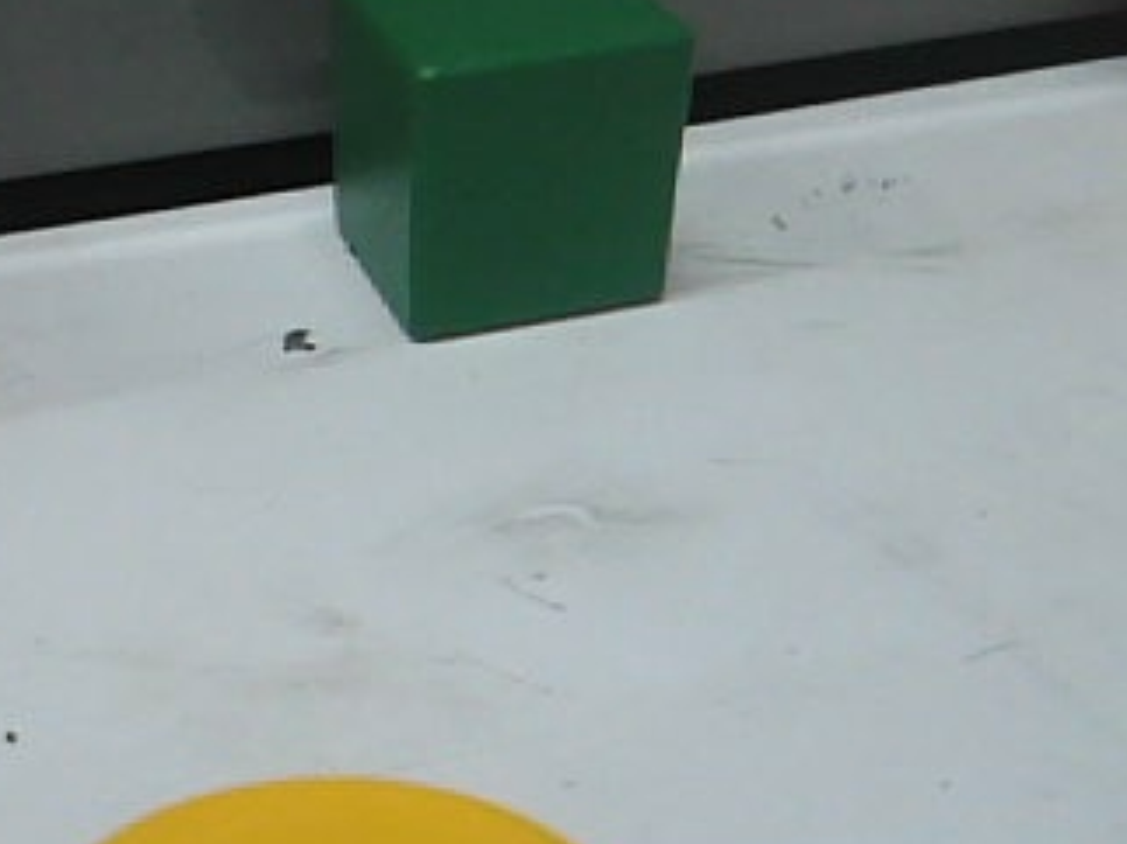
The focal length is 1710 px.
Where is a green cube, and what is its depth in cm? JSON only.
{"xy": [509, 82], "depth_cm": 27.5}
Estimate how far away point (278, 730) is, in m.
0.228
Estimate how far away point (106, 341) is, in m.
0.305
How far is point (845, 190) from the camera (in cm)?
34.4
